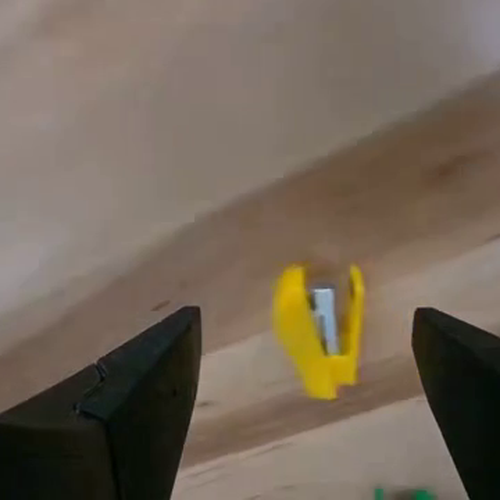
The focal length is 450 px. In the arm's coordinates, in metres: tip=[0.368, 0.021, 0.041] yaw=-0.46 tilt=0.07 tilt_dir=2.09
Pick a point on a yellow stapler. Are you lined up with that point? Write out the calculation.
Yellow stapler: pixel (320, 331)
Going straight down, the gripper lands at: (302, 289)
Error right in the picture ≈ 0.007 m
Error up in the picture ≈ -0.013 m
Picture right, in the arm's axes = (cos(yaw), sin(yaw)) = (cos(-0.46), sin(-0.46)) = (0.896, -0.444)
Picture up, in the arm's axes = (-sin(yaw), cos(yaw)) = (0.444, 0.896)
Move = error right × picture right + error up × picture up = 0.007 × (0.896, -0.444) + (-0.013) × (0.444, 0.896) = (0.001, -0.015) m
New position = tip + move = (0.368, 0.021) + (0.001, -0.015) = (0.369, 0.006) m
Distance to move = √(0.001² + (-0.015)²) = 0.015 m
Lined up (within 0.02 m)? 0.015 < 0.02, so yes
